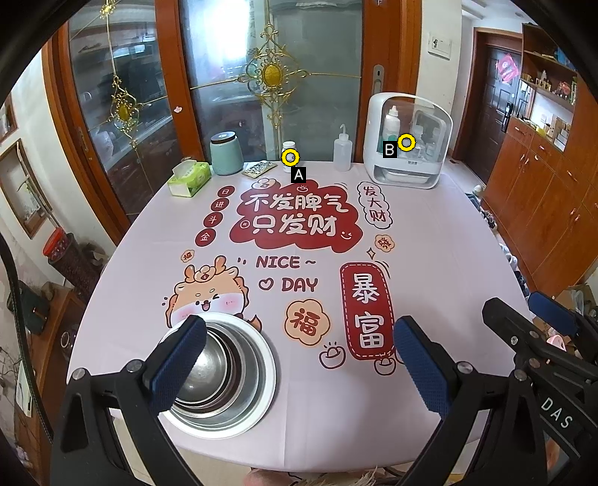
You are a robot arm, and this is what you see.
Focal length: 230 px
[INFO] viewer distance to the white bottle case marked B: 59.8 cm
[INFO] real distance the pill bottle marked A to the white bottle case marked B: 37.7 cm
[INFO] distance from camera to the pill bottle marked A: 70.2 cm
